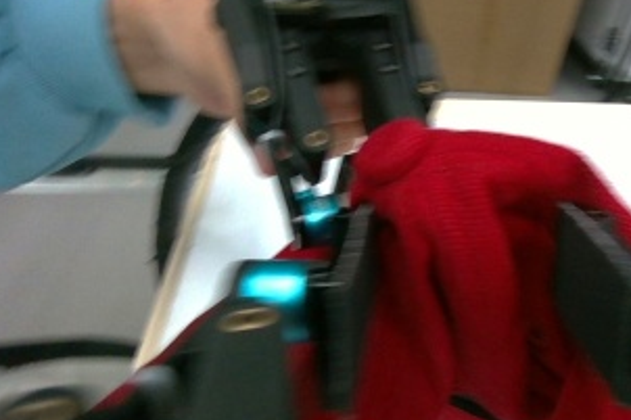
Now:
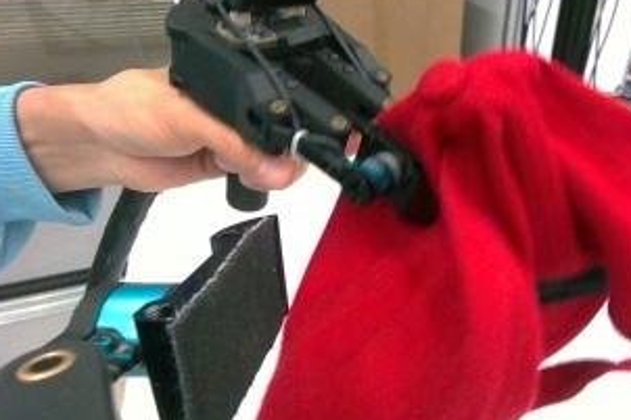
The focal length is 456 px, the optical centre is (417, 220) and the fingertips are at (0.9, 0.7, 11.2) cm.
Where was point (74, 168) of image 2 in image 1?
[149, 70]
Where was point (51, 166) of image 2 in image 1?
[133, 64]
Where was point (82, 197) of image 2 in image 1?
[162, 102]
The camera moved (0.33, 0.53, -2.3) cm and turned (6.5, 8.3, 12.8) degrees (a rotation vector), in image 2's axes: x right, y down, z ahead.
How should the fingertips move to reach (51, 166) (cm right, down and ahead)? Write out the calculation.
In image 1: (133, 64)
Lens distortion: small
Corrected for the turn = (133, 64) rotated by (-6.5, -8.3, -12.8) degrees = (15, 185)
Disparity in x = 15 - 51 = -36 px
Pixels from centre = 15 - 417 = -402 px
Depth = (focal length * move right - pixels from centre * move ahead) / disparity = (456 * 0.33 - (-402) * (-2.3)) / (-36) = (150.48 - 924.6) / (-36) = -774.12 / (-36) = 21.5 cm
Right of the camera ~ -17.5 cm
Down from the camera ~ -2.6 cm
From the fingertips = (right, down, depth) - fingertips = (-17.5, -2.6, 21.5) - (0.9, 0.7, 11.2) = (-18.4, -3.3, 10.3) cm
If I closed now, would that point be between the fingertips? no
